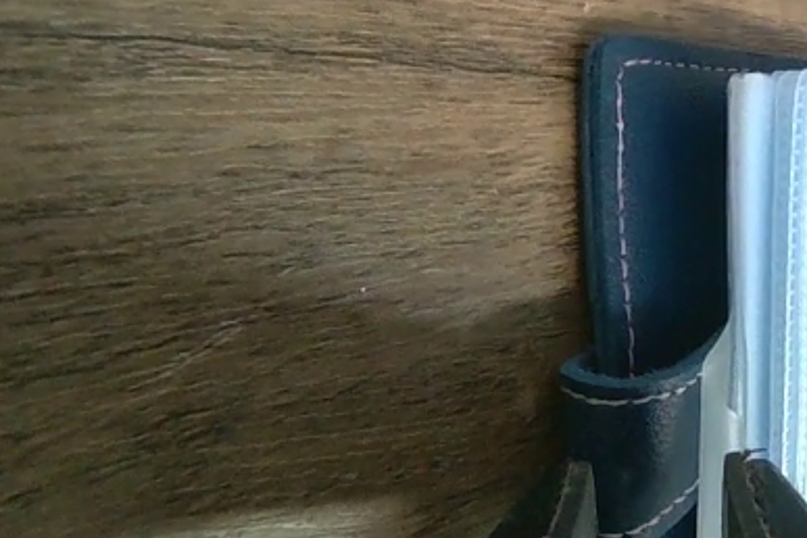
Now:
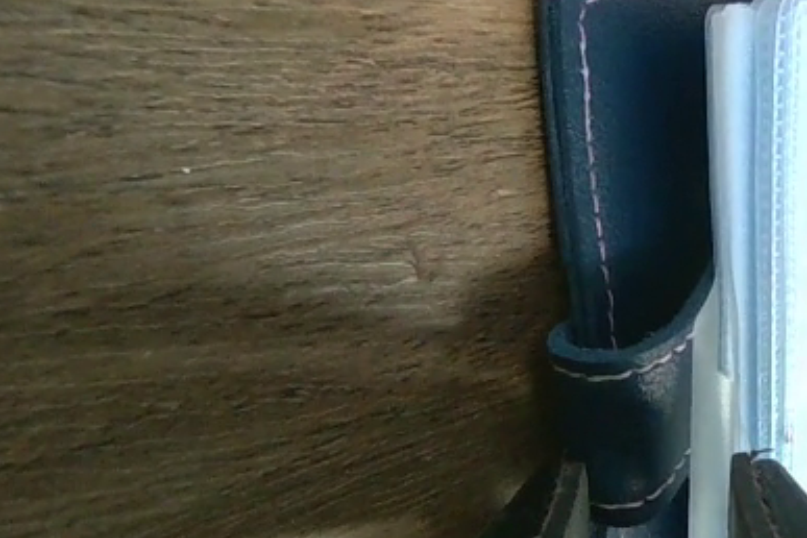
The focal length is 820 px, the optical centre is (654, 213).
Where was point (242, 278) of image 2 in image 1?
[401, 373]
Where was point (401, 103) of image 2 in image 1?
[517, 222]
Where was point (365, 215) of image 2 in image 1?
[491, 316]
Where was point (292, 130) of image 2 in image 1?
[437, 251]
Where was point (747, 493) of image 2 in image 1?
on the gripper
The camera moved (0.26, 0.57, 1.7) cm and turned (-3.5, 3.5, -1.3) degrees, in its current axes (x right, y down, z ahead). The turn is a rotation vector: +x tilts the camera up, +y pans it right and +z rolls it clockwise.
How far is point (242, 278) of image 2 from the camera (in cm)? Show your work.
In image 1: (401, 373)
Lens distortion: small
With the camera's turn undone = (401, 373) rotated by (3.5, -3.5, 1.3) degrees = (345, 318)
Parallax in x = 345 - 242 = 103 px
Pixels from centre = 345 - 654 = -309 px
Depth = (focal length * move right - pixels from centre * move ahead) / parallax = (820 * 0.26 - (-309) * 1.7) / 103 = (213.2 - (-525.3)) / 103 = 738.5 / 103 = 7.2 cm
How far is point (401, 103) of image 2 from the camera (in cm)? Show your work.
In image 1: (517, 222)
Lens distortion: small
With the camera's turn undone = (517, 222) rotated by (3.5, -3.5, 1.3) degrees = (465, 168)
Parallax in y = 168 - 103 = 65 px
Pixels from centre = 168 - 213 = -45 px
Depth = (focal length * move down - pixels from centre * move ahead) / parallax = (820 * 0.57 - (-45) * 1.7) / 65 = (467.4 - (-76.5)) / 65 = 543.9 / 65 = 8.4 cm
